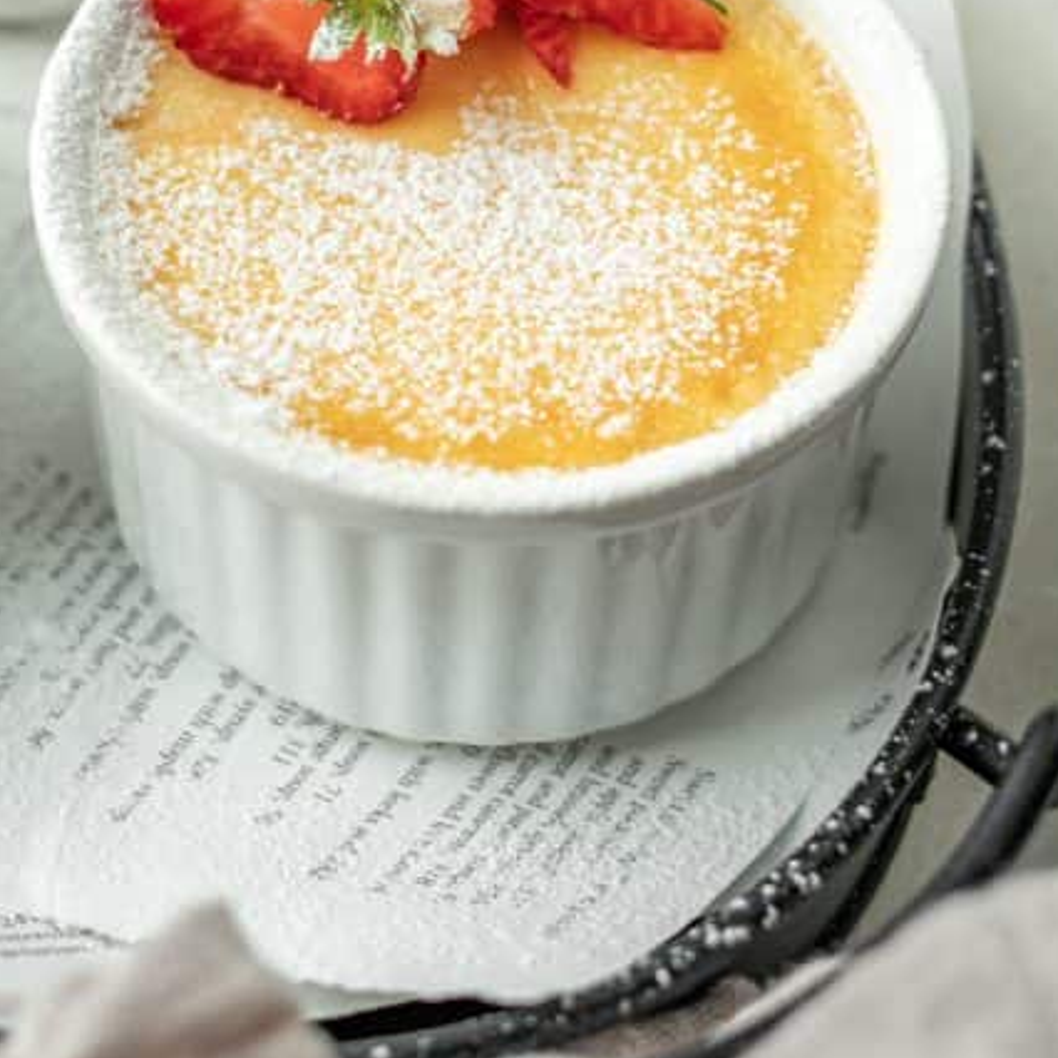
Prompt: I'd like the distance from the camera to the ramekin rim seen at column 520, row 488. Use inches.
Response: 18.5

Prompt: Any idea how far the white ramekin seen at column 445, row 535 is from the ramekin rim seen at column 520, row 488, in inches?
Response: 0.4

Prompt: Checking: how far is the white ramekin seen at column 445, row 535 from my camera right now, in inches?
Response: 18.5

